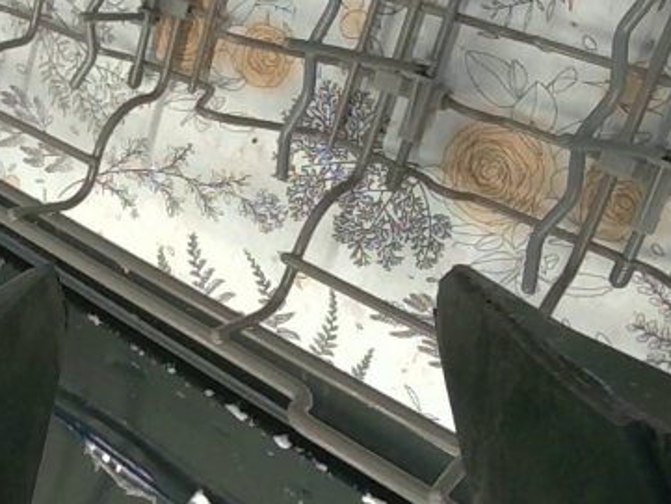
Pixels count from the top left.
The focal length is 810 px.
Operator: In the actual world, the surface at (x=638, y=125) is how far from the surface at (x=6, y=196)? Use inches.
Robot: 12.2 inches
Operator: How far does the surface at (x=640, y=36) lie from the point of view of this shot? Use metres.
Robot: 0.266 metres
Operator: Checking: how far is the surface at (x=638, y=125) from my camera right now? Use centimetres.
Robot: 26.4 centimetres
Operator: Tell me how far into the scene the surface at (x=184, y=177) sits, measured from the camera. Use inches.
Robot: 14.0 inches
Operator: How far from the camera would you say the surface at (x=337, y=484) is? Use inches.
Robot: 13.7 inches
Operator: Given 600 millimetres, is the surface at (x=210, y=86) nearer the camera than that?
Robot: yes
